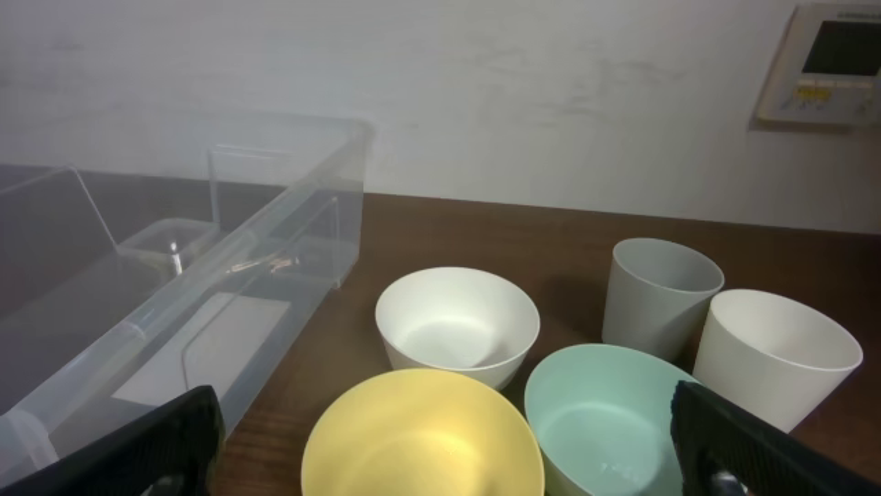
Operator: State the lateral offset of the white bowl at x=457, y=317 with respect to the gripper tips. Tell me briefly.
Robot: Approximately 0.6 inches to the right.
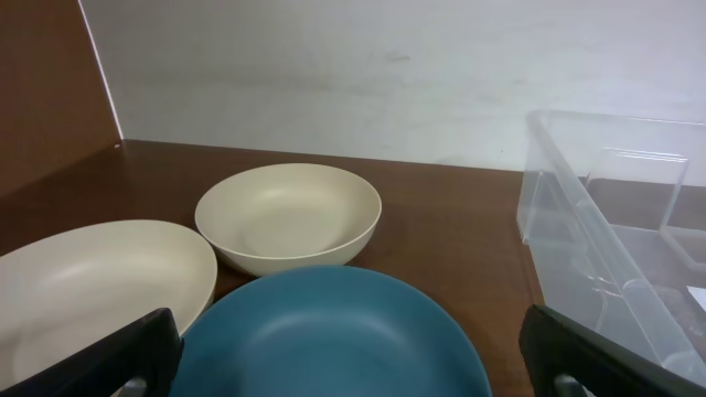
Operator: State the lateral offset of the container at x=631, y=290 with respect to the gripper tips. Tell me briefly.
Robot: Approximately 5.2 inches to the right.
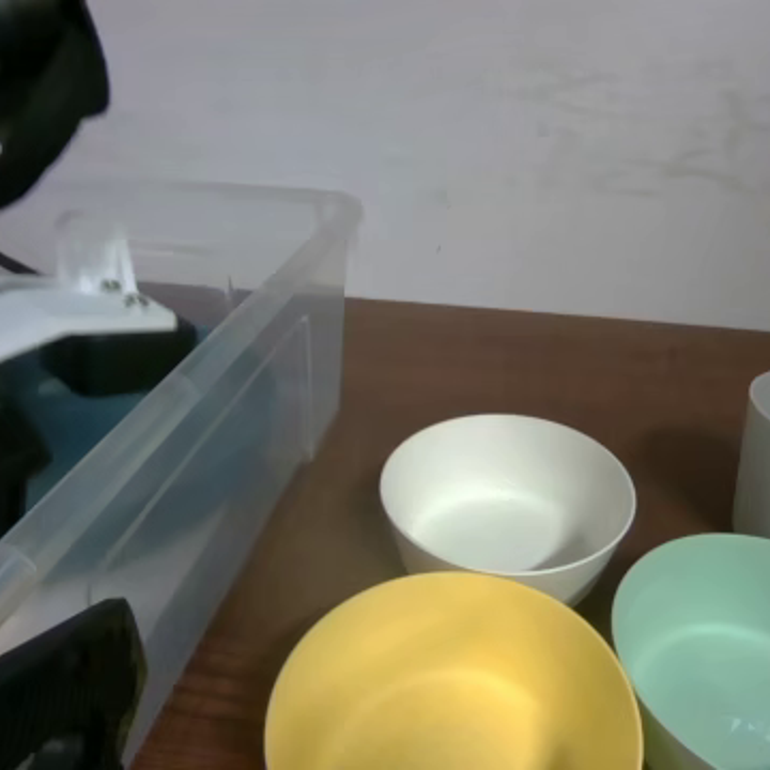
Operator: State the lateral offset of the white bowl at x=507, y=493 with respect to the gripper tips. Tell me briefly.
Robot: Approximately 0.6 inches to the right.
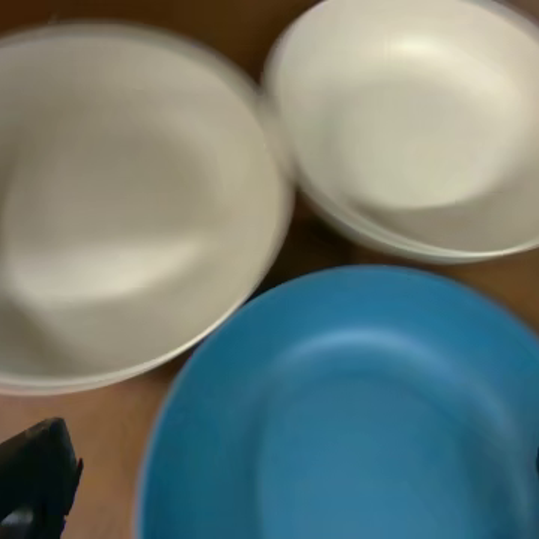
Operator: State the lateral offset of the blue bowl at x=366, y=396 with respect to the gripper tips. Tell me briefly.
Robot: Approximately 1.1 inches to the right.
